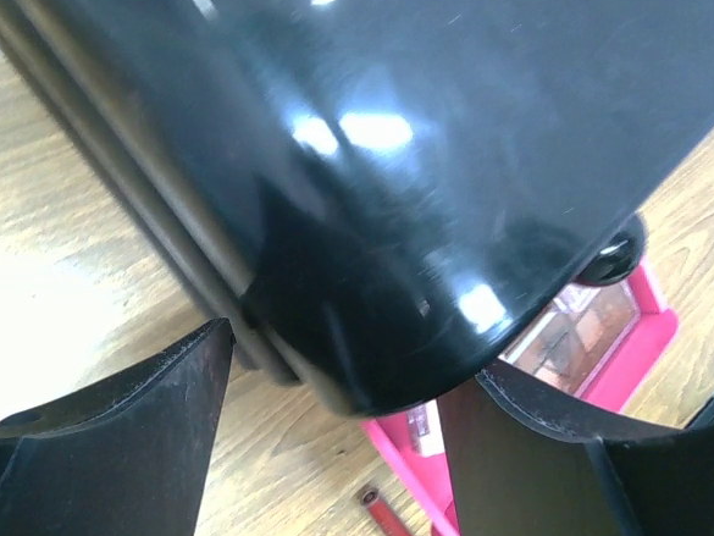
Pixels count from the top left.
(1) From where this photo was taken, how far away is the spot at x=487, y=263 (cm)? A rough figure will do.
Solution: I'd say 10 cm.
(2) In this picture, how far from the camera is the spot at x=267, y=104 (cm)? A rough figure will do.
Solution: About 9 cm from the camera.
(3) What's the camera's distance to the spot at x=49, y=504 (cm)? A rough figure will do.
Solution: It's about 6 cm away.
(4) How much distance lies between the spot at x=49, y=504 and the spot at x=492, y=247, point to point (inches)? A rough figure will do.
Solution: Close to 3 in.
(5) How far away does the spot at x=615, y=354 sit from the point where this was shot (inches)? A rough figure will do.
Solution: About 10 in from the camera.
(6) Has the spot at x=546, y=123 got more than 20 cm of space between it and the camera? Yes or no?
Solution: No.
